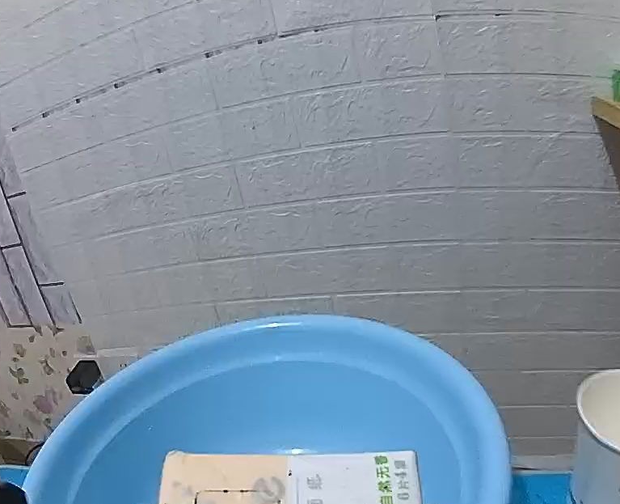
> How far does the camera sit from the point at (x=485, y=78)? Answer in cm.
Judging by eye, the point at (x=485, y=78) is 58.5cm from the camera.
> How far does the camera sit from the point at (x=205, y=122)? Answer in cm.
Judging by eye, the point at (x=205, y=122) is 68.8cm from the camera.
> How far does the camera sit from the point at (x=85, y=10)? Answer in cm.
Judging by eye, the point at (x=85, y=10) is 63.6cm from the camera.
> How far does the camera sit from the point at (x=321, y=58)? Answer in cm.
Judging by eye, the point at (x=321, y=58) is 62.1cm from the camera.
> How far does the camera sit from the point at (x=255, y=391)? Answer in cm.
Judging by eye, the point at (x=255, y=391) is 33.5cm from the camera.
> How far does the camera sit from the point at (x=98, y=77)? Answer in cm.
Judging by eye, the point at (x=98, y=77) is 68.1cm from the camera.
